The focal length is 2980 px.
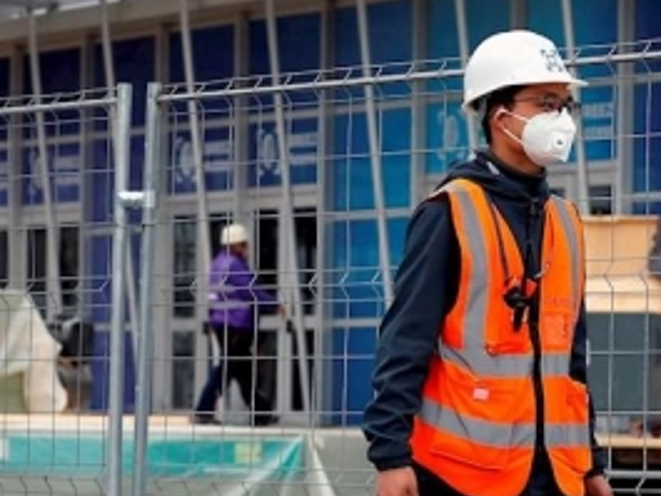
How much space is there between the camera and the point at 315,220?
36.9ft

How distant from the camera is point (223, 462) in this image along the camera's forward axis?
38.4ft

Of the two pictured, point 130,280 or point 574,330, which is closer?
point 574,330

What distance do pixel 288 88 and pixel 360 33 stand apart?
16285 millimetres

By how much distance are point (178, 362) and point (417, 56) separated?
1331 centimetres

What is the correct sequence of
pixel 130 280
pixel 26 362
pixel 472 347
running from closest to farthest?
pixel 472 347 < pixel 130 280 < pixel 26 362

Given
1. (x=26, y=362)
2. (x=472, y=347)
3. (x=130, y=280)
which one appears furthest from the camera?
(x=26, y=362)

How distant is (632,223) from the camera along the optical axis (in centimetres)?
1144

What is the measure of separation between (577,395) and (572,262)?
1.15 feet

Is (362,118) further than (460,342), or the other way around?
(362,118)

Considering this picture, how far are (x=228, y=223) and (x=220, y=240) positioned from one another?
0.27m

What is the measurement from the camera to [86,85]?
95.3ft

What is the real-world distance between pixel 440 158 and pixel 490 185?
232 inches

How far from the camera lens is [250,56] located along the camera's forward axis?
88.9 ft

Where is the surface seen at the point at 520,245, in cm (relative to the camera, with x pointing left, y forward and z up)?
(-48, 761, 1)

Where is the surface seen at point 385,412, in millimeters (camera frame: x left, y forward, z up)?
(-136, 7404, -408)

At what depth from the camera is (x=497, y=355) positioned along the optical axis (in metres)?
7.52

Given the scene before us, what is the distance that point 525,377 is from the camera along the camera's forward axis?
7.54m

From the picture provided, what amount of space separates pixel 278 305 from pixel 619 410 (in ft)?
4.68

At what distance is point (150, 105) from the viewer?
984cm

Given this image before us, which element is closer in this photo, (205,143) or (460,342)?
(460,342)

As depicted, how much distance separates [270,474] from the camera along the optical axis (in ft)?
37.4

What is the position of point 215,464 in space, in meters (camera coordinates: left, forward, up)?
(0.45, 11.73, -0.85)
